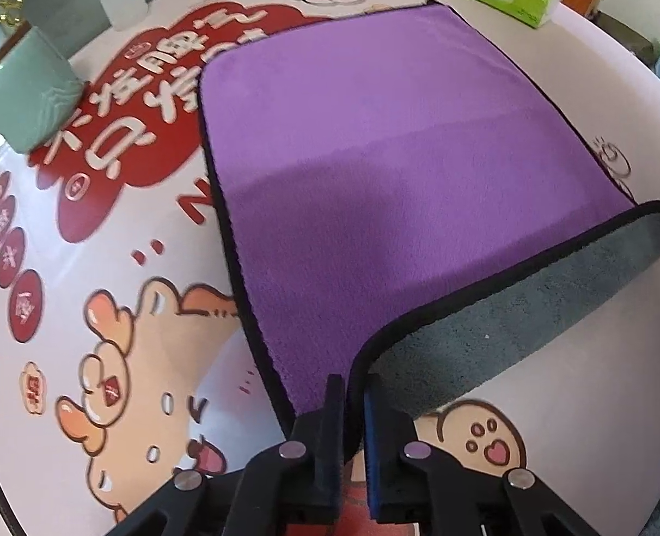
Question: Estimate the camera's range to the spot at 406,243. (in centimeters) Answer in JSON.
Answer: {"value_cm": 18.2}

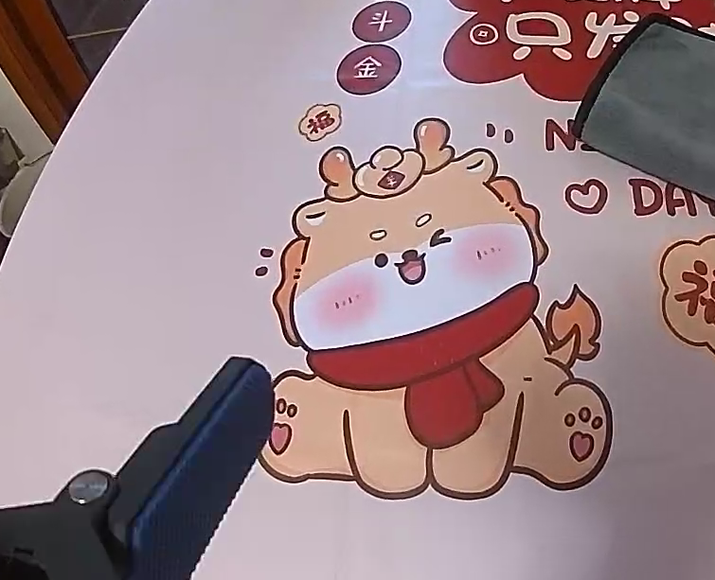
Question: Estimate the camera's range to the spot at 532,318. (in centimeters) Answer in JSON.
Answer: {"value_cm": 34.8}

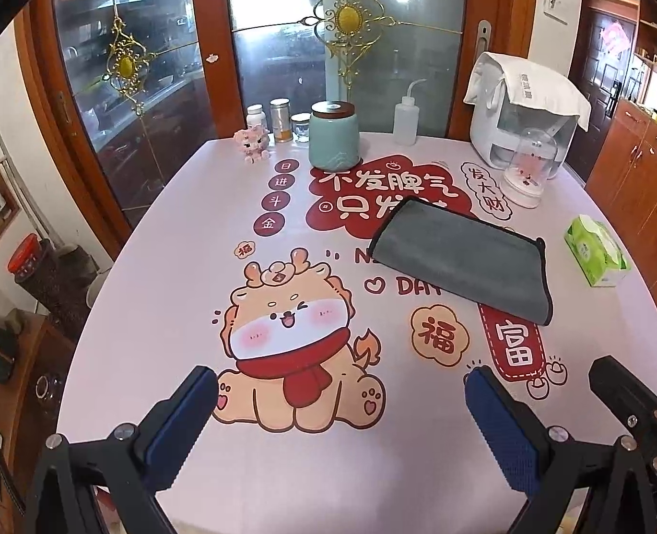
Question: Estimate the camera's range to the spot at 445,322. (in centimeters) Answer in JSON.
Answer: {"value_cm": 37.3}

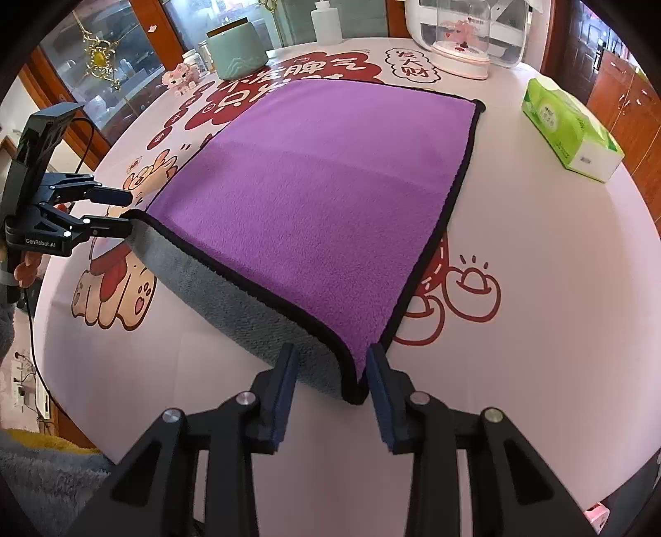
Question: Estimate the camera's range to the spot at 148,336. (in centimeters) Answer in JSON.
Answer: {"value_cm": 17.3}

